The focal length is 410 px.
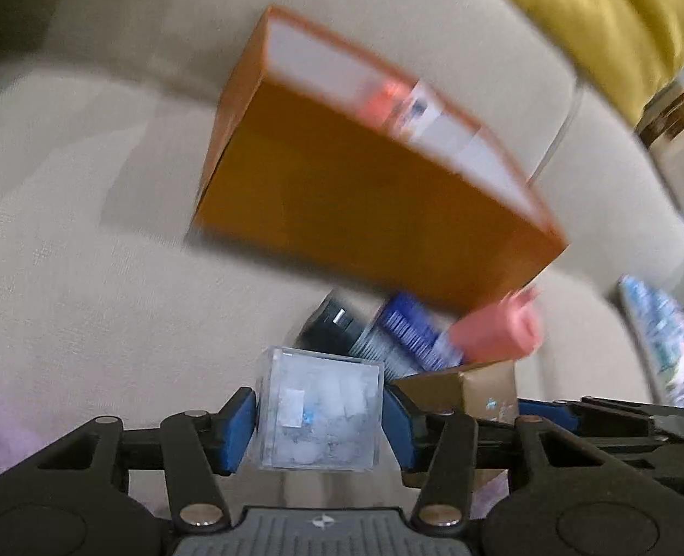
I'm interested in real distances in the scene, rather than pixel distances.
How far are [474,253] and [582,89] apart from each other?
39.1 cm

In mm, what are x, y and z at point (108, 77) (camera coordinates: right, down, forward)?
(-217, -194, 303)

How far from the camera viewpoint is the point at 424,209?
27.2 centimetres

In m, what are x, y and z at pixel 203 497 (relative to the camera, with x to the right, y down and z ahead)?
(-0.025, 0.039, 0.062)

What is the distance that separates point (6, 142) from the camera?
0.214m

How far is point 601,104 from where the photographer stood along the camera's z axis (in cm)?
49.4

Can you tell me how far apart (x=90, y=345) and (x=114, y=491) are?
0.566 ft

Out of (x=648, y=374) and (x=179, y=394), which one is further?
(x=648, y=374)

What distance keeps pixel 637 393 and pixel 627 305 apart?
0.665ft

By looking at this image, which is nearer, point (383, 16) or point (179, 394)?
point (179, 394)

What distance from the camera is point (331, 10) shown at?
336mm

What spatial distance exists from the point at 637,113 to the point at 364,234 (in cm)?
61.6

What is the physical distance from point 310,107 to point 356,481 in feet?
0.754

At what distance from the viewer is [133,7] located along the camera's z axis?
284 mm

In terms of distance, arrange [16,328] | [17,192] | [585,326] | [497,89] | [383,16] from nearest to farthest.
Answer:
1. [16,328]
2. [17,192]
3. [383,16]
4. [497,89]
5. [585,326]

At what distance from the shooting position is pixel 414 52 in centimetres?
38.1

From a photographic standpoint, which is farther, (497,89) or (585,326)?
(585,326)

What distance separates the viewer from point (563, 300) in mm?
571

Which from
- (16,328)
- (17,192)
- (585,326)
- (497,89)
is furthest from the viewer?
(585,326)

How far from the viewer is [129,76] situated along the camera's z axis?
32.7 cm

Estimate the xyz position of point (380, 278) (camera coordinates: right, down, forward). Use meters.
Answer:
(0.032, 0.001, 0.335)

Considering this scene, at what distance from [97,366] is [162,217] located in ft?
0.382

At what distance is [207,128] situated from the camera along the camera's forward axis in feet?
1.099
